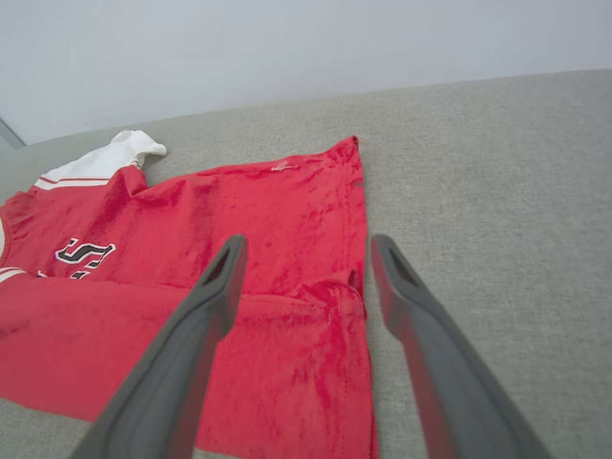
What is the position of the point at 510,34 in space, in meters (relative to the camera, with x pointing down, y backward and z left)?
(-0.305, -0.473, -0.320)

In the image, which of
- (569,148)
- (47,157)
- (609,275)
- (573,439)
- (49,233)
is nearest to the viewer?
(573,439)

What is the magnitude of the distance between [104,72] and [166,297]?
2.257ft

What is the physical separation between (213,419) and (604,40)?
2.297ft

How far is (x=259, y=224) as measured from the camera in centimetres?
25.4

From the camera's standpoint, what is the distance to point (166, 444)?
54 millimetres

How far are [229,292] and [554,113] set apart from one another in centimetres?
35.0

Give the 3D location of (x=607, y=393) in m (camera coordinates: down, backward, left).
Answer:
(0.079, -0.143, -0.145)

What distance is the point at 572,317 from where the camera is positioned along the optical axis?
0.548 feet

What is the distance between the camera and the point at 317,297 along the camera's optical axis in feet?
0.634

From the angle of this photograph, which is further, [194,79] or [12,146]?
[12,146]

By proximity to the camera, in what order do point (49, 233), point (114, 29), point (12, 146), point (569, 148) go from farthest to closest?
point (12, 146), point (114, 29), point (49, 233), point (569, 148)

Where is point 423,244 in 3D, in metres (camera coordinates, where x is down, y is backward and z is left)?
(0.010, -0.213, -0.080)

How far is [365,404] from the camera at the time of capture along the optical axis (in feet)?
0.511

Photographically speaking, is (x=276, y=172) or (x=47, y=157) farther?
(x=47, y=157)

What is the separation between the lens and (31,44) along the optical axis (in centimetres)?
64.2

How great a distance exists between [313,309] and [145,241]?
169mm

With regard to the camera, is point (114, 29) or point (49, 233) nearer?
point (49, 233)

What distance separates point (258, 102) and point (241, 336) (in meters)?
0.560

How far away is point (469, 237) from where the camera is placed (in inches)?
8.27

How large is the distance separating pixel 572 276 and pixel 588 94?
24.0 cm

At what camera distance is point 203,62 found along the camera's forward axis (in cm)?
60.2

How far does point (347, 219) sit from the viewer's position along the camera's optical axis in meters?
0.236
